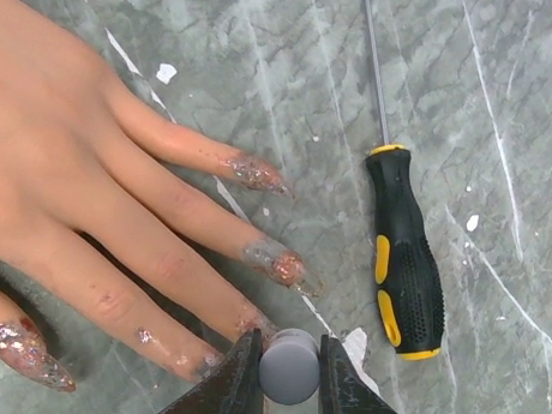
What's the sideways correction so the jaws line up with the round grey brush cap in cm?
Left 0.1 cm
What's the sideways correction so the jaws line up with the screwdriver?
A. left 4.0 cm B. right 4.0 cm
B
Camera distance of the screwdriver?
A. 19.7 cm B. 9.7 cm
A
